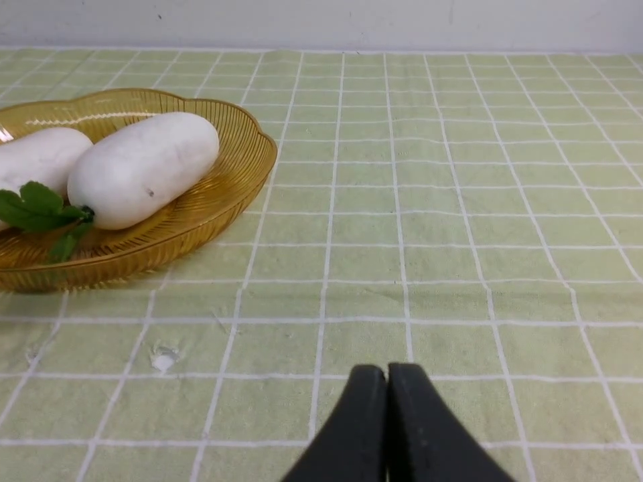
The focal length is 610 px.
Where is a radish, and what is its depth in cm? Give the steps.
Position in the image: (138, 169)
Edges: (118, 130), (168, 203)
Span in pixels = √((168 - 118)² + (203 - 130)²) = 88 px
Real span ≈ 5.8 cm
Distance = focal length · real span / span in pixels = 610 · 5.8 / 88 = 40.2 cm
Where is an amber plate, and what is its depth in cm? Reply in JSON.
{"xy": [123, 104], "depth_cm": 49.7}
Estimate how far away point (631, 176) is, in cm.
50.2
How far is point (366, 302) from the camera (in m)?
0.363
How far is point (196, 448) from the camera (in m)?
0.278
